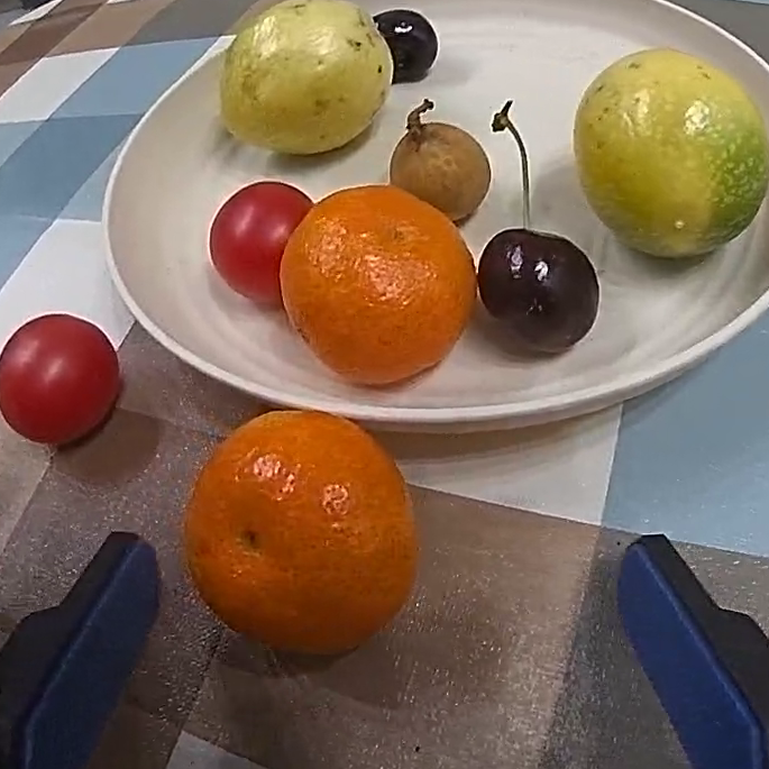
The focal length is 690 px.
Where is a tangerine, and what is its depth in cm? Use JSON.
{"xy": [375, 272], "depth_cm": 12.8}
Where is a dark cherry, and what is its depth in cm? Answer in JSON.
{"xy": [412, 43], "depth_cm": 21.4}
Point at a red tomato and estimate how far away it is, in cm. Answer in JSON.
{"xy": [57, 377], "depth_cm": 14.5}
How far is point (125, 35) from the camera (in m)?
0.322
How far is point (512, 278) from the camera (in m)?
0.136
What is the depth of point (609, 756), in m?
0.102
